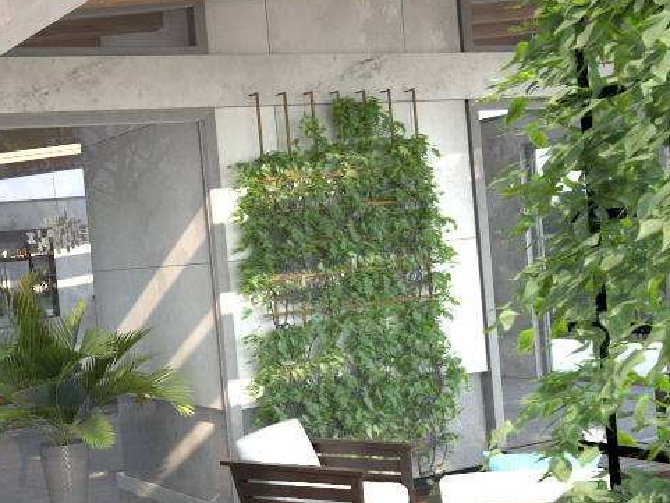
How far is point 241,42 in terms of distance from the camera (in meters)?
7.86

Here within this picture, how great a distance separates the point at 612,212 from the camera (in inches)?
89.1

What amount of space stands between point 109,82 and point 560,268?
213 inches

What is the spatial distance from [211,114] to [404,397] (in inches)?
89.8

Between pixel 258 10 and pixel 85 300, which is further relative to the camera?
pixel 258 10

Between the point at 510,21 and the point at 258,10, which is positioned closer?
the point at 258,10

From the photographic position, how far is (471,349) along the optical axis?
873 centimetres

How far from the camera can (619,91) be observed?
223 cm

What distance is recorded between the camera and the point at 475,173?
8.79 metres

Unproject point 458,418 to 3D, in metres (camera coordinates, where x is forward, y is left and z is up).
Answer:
(8.75, -0.86, -1.18)

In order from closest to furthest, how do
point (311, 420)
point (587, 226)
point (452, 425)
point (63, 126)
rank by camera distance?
point (587, 226), point (63, 126), point (311, 420), point (452, 425)

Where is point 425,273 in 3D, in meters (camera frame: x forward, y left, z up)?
(8.40, -0.60, -0.15)

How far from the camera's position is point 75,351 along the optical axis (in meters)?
7.20

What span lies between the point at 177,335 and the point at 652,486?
18.3 feet

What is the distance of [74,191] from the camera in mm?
7243

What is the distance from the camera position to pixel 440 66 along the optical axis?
864 cm

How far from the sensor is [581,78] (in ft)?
7.50

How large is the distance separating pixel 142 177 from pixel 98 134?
0.38 m

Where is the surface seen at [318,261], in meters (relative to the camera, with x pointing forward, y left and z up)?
(7.93, 0.11, -0.06)

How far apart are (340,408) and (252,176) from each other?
5.13ft

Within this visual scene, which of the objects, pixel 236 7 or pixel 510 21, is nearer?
pixel 236 7

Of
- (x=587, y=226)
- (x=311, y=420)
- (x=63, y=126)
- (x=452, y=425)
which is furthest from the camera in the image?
(x=452, y=425)

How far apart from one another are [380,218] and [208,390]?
1609 mm
